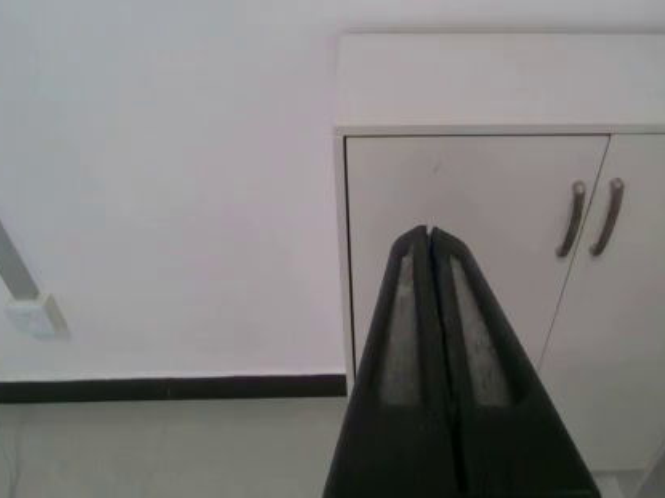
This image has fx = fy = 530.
Prompt: whether point (207, 481) is farther from the viewer than point (491, 72)
Response: yep

Prompt: whether point (215, 460) is farther from the viewer than point (223, 196)
Response: yep

Prompt: whether point (225, 133) is farther from the viewer than point (125, 487)
Response: nope

Prompt: Kindly provide the distance between point (125, 487) and point (225, 133). I need it in centimeters. Roughly is fine. Spell it out.
Response: seventy centimetres

Prompt: please estimate depth for point (295, 364)
I need it in centimeters. Roughly is fine. Spell it out.
Response: one hundred seven centimetres

Prompt: how far is it point (491, 72) to point (295, 364)
I need it in centimeters. Roughly is fine. Spell it out.
Response: seventy-two centimetres

